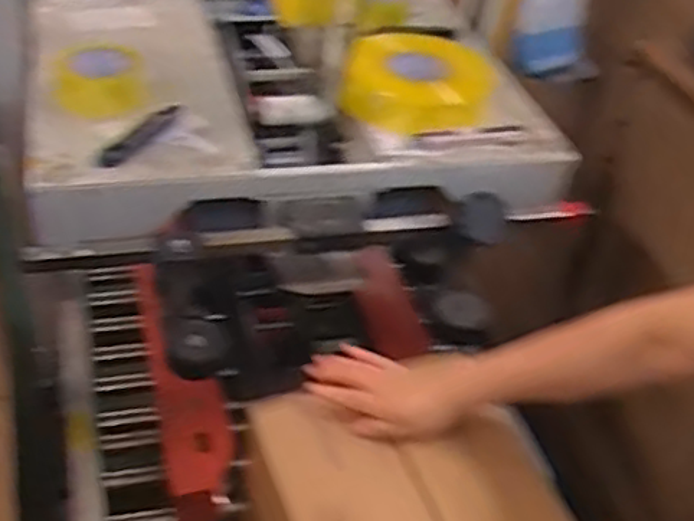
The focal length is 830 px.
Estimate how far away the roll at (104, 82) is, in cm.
112.6
